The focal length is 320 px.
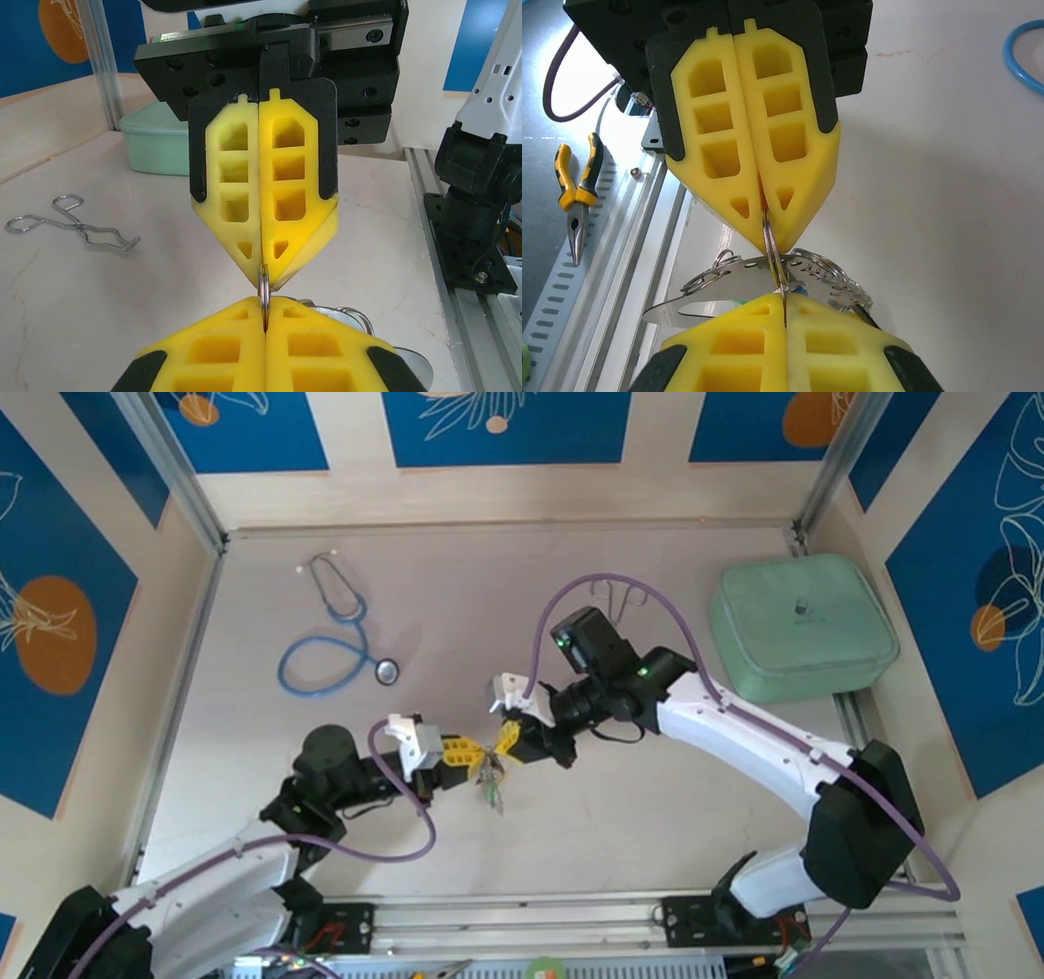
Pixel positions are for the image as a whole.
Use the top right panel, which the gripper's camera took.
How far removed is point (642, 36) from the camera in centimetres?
11.0

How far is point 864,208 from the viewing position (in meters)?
0.305

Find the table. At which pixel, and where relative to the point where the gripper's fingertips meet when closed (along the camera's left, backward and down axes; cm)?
(946, 163), offset (-16.2, -22.2, -6.6)

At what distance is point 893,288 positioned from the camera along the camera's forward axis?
0.268 m

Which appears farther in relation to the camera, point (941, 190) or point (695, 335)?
point (941, 190)

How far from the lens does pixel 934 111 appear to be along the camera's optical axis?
0.347 metres

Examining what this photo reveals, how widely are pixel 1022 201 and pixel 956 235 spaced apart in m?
0.071

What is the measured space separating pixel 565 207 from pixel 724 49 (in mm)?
316

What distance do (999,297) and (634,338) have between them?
30.6 cm

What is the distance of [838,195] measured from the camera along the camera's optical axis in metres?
0.316

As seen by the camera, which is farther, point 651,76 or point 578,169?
point 578,169

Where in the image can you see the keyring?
[799,263]

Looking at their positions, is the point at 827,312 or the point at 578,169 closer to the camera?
the point at 827,312

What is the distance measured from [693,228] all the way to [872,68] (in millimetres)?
282

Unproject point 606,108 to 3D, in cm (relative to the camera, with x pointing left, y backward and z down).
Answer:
(23.0, -41.8, -11.5)

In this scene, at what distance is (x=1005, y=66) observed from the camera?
36.3 centimetres

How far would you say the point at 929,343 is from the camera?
24.6 cm

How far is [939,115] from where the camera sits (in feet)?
1.130

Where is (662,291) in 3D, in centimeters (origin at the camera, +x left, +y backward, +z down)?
(10.9, -29.4, 8.8)
